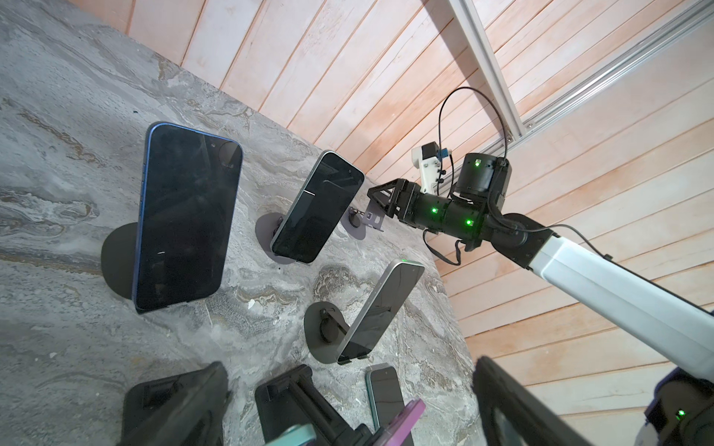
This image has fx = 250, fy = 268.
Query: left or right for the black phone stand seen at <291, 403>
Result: Left.
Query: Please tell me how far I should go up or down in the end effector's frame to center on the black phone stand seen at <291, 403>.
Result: Down: 18.2cm.
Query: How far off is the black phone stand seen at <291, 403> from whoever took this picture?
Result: 26.0cm.
